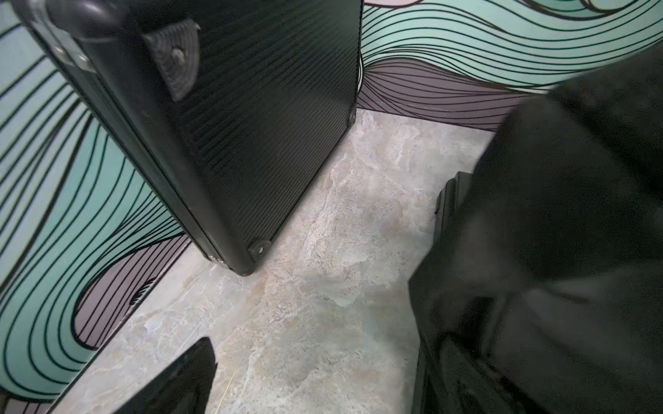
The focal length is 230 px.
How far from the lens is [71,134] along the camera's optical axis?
0.633 ft

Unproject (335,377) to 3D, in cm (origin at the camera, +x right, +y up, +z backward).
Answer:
(0.7, -12.8, -19.1)

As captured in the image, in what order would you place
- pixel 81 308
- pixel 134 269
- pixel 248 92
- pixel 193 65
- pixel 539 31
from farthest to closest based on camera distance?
pixel 539 31, pixel 134 269, pixel 81 308, pixel 248 92, pixel 193 65

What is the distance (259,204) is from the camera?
0.208m

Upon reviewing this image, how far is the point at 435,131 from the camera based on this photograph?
1.291ft

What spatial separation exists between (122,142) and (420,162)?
33.6 cm

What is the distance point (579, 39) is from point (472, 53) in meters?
0.125

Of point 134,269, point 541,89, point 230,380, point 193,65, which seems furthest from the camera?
point 541,89

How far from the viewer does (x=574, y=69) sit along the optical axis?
335 millimetres

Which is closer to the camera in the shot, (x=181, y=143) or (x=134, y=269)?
(x=181, y=143)

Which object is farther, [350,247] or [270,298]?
[350,247]

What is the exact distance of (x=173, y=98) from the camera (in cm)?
11.0

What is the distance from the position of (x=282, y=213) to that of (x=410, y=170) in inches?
7.81

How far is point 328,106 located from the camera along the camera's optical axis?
0.276m

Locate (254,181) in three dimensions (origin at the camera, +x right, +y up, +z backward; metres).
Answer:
(-0.059, 0.023, -0.190)

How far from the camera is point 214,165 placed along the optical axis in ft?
0.481

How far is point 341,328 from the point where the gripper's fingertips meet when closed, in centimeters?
12.9

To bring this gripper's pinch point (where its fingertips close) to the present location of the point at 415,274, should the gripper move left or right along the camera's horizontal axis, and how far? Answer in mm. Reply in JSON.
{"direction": "right", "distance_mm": 36}

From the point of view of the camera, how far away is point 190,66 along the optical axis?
0.112 m

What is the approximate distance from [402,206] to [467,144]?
17.3 cm

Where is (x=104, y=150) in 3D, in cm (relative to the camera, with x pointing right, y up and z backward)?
(-20.8, 5.3, -21.6)

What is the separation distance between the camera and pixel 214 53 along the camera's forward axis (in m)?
0.122

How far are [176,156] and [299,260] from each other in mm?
163

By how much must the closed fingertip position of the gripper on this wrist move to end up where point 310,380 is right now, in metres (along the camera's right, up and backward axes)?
(-0.013, -0.080, -0.096)

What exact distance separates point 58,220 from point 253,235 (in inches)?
6.42

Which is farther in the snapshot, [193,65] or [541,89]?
[541,89]

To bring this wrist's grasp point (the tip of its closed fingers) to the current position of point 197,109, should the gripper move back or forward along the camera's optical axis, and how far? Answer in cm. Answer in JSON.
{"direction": "forward", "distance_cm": 2.8}
